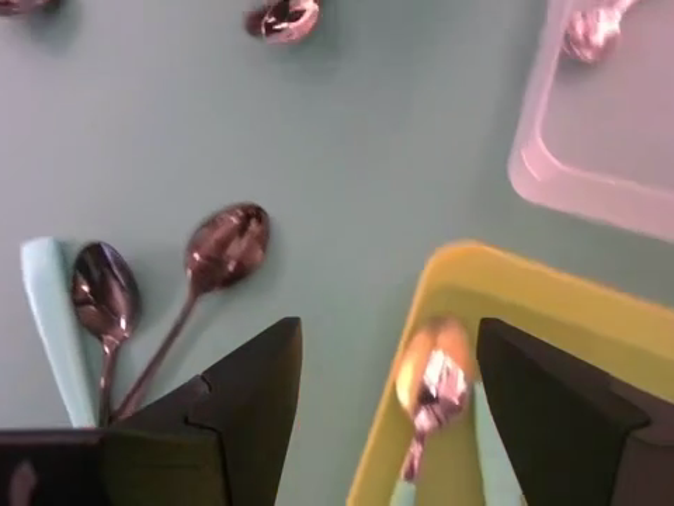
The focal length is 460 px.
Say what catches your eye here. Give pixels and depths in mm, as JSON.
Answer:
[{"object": "spoon", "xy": [427, 387], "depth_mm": 224}, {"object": "yellow tray", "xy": [570, 302], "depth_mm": 236}]

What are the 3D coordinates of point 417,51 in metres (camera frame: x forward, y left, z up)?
(0.268, -0.048, 0.119)

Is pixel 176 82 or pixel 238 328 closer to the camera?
pixel 238 328

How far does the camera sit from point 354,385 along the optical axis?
24.0 cm

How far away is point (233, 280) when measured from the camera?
0.802 ft

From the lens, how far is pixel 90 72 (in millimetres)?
279

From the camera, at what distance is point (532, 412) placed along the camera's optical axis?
3.14 inches

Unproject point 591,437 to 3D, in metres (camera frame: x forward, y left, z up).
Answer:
(0.064, -0.037, -0.027)

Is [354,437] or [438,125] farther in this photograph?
[438,125]

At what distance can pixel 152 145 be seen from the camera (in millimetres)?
269

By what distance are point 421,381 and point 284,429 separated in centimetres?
14.7

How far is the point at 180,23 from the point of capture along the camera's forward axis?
0.28 m

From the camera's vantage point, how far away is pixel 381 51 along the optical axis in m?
0.27

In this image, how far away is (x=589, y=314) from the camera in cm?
23.5

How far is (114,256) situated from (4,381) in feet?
0.31

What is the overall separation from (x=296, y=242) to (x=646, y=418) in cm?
20.7

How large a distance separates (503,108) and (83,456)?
10.65 inches
